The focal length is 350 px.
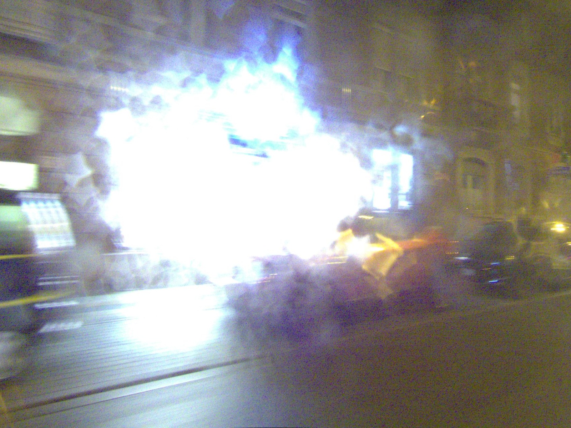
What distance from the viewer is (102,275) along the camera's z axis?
6.47 meters

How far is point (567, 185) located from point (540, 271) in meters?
12.8

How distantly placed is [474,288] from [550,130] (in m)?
13.5

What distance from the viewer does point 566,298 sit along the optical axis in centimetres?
679

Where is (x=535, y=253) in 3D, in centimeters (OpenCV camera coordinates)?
(497, 76, 710)

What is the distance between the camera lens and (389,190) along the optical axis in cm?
1100

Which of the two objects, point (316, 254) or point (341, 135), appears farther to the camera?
point (341, 135)

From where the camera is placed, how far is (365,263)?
489 cm

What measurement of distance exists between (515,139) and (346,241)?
13484 millimetres

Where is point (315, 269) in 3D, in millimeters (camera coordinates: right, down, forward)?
(377, 663, 4396)

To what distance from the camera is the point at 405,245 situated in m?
5.38

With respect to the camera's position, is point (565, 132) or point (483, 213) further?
point (565, 132)

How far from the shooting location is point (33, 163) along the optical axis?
19.8ft

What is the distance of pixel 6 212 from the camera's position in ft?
9.88

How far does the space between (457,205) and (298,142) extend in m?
6.95

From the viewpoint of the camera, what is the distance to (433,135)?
1179cm

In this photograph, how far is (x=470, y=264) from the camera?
711cm

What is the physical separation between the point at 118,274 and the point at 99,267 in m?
0.38

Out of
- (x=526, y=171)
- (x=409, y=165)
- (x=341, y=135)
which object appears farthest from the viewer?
(x=526, y=171)

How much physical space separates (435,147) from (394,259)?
7.94 meters

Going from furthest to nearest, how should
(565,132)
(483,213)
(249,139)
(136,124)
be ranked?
(565,132)
(483,213)
(249,139)
(136,124)

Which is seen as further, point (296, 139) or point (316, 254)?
point (296, 139)

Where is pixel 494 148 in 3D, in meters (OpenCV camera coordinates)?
(8.07, -2.45, 13.81)
